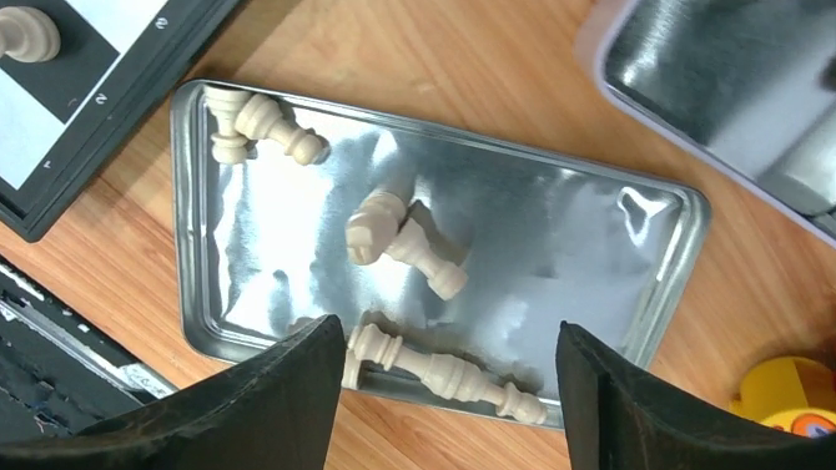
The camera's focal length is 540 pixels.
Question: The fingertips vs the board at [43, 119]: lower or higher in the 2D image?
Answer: In the 2D image, the fingertips appear lower than the board at [43, 119].

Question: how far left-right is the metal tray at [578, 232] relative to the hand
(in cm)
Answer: For the metal tray at [578, 232]: 4.8 cm right.

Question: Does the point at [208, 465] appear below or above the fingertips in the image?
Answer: The point at [208, 465] appears below the fingertips in the image.

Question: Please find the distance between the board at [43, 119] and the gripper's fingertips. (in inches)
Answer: I estimate 6.2 in.

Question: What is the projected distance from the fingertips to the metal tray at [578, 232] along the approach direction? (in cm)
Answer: About 6.0 cm along the axis.

